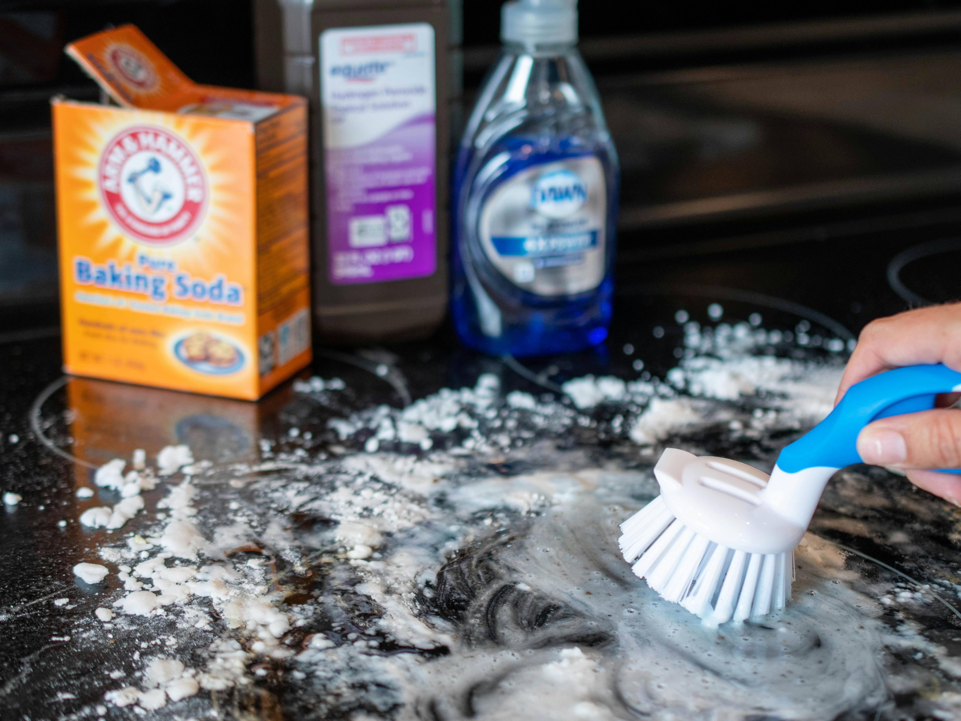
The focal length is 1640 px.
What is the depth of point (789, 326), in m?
0.88
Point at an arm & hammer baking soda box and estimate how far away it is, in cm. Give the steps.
Pixel: (181, 226)
Edges: (136, 28), (217, 394)
Apparent size = sqrt((217 - 136)**2 + (394 - 28)**2) = 375 px
Real size ~ 17.5 cm
Distance from the camera = focal length * real size / apparent size = 1640 * 17.5 / 375 = 76.5 cm
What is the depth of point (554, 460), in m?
0.74
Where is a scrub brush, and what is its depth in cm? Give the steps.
Pixel: (757, 510)
Edges: (650, 585), (955, 371)
Apparent size = sqrt((955 - 650)**2 + (585 - 371)**2) = 373 px
Real size ~ 14.4 cm
Distance from the camera = focal length * real size / apparent size = 1640 * 14.4 / 373 = 63.3 cm
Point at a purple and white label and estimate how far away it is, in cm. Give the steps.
Pixel: (379, 150)
Edges: (379, 25), (381, 280)
Apparent size = sqrt((381 - 379)**2 + (280 - 25)**2) = 255 px
Real size ~ 12.4 cm
Distance from the camera = focal length * real size / apparent size = 1640 * 12.4 / 255 = 79.7 cm
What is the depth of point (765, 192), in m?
1.01
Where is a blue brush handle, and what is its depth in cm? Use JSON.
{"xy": [873, 409], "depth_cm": 61.0}
